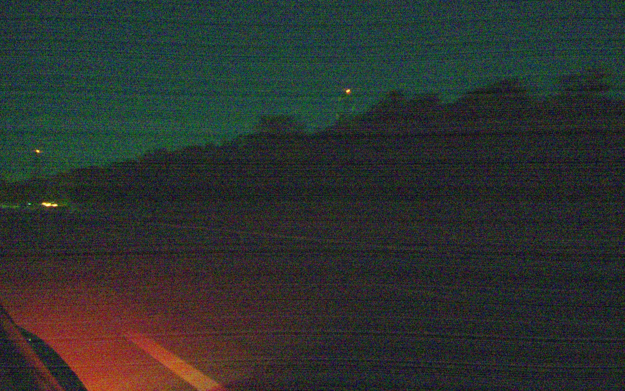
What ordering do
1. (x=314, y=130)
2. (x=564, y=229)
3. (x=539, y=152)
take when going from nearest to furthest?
(x=564, y=229) → (x=539, y=152) → (x=314, y=130)

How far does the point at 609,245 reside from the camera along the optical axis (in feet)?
23.3

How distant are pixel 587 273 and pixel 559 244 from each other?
2.14 meters

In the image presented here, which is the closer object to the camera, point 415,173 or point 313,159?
point 415,173

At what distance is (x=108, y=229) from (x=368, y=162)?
33.3 metres

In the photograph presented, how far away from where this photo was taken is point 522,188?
32.4 meters

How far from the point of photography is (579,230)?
744 cm

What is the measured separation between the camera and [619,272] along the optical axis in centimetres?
579

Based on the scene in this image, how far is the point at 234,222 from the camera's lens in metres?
16.1

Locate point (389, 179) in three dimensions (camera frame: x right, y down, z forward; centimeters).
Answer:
(1094, -189, 4338)

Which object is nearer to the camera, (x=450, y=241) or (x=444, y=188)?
(x=450, y=241)

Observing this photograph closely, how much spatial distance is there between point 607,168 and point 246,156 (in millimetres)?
50440

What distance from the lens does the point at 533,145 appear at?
103ft

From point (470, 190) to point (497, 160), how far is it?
3870 millimetres

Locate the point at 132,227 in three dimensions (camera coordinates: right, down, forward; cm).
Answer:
(-901, 165, 1669)

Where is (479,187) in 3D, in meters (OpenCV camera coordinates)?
(17.59, -0.65, 33.20)

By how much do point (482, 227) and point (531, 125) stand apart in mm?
33048

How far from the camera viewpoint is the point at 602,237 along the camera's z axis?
23.8 feet

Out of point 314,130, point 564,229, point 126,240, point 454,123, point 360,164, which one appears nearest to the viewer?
point 564,229

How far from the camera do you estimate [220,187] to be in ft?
195

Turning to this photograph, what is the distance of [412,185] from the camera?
127 feet

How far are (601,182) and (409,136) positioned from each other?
1784 centimetres

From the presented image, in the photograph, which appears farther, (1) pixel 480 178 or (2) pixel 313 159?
(2) pixel 313 159
